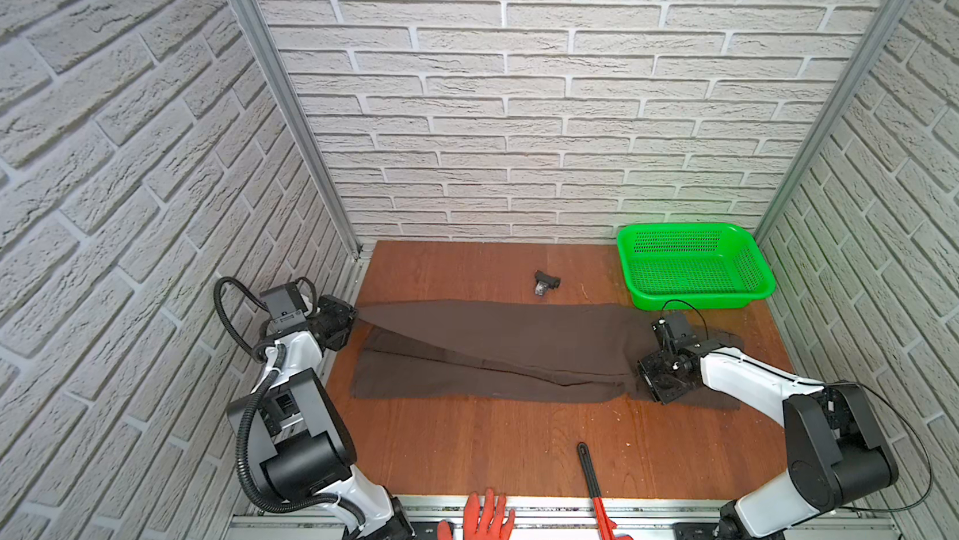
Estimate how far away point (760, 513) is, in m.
0.619
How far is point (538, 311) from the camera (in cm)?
109.6
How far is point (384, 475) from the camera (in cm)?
83.0
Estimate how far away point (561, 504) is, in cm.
83.8
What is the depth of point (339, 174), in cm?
109.2
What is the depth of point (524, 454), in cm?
86.4
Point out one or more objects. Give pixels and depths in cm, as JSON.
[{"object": "small black clamp part", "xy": [543, 282], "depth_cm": 113.7}, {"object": "green plastic basket", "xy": [713, 265], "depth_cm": 121.9}]
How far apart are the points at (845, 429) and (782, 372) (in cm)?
9.2
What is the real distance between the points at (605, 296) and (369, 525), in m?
0.757
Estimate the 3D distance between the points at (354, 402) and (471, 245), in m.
0.546
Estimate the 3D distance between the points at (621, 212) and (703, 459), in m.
0.672
